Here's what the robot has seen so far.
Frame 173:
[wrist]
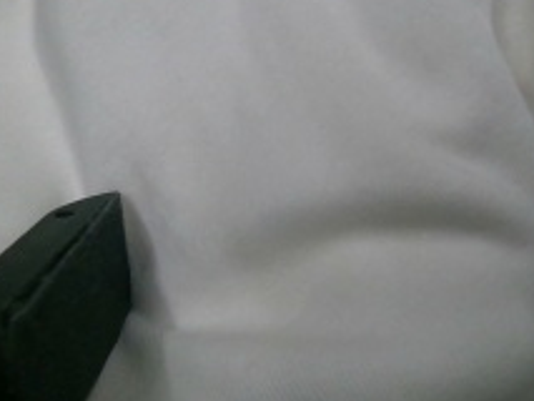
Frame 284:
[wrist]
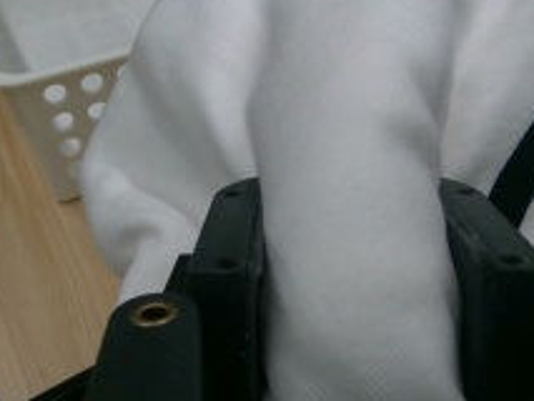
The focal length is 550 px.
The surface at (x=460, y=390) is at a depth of 8 centimetres.
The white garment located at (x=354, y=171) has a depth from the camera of 8 centimetres.
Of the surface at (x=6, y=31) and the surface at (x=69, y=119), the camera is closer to the surface at (x=69, y=119).
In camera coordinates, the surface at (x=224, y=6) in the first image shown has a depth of 10 centimetres.
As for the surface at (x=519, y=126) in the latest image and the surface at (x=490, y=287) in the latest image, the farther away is the surface at (x=519, y=126) in the latest image.
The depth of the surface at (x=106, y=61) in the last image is 21 centimetres.
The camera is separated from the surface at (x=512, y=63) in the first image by 10 centimetres.
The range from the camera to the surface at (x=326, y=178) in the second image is 8 centimetres.
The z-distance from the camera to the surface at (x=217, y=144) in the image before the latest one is 10 centimetres.
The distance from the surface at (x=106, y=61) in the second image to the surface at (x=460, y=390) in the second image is 18 centimetres.
